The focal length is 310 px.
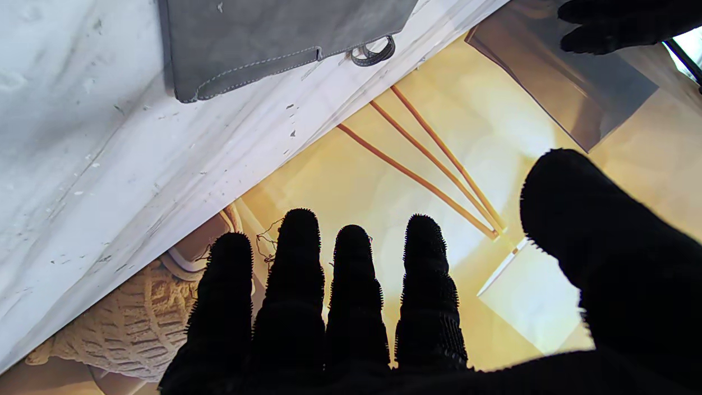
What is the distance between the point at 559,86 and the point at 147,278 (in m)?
0.926

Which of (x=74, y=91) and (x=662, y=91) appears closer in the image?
(x=74, y=91)

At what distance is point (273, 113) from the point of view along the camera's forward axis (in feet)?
1.127

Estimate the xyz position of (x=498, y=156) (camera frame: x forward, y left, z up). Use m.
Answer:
(0.625, -0.300, 0.083)

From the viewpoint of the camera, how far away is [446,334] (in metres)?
0.096

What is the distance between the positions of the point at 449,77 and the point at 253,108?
1.694 feet

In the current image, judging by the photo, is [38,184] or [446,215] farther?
[446,215]

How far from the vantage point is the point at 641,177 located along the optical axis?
68.1 centimetres

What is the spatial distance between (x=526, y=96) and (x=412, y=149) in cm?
31.5

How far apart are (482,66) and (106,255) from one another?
767mm

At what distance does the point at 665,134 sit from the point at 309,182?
85.9 cm

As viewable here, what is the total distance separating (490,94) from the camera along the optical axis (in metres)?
0.673

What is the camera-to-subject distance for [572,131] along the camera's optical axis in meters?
0.683

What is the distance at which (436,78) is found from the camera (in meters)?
0.668

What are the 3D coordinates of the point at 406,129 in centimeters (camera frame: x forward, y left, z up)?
(61.5, -11.0, 13.6)

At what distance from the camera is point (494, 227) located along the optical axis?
57.2 centimetres

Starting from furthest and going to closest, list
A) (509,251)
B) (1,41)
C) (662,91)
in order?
(662,91)
(509,251)
(1,41)

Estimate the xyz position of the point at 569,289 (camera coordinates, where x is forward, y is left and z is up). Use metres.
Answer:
(0.564, -0.401, -0.168)

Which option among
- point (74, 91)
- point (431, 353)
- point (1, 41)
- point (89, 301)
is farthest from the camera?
point (89, 301)

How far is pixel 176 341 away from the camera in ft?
1.463

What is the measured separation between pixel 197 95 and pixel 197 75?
0.058 feet

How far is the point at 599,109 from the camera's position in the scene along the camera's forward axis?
2.350 ft

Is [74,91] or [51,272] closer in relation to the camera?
[74,91]
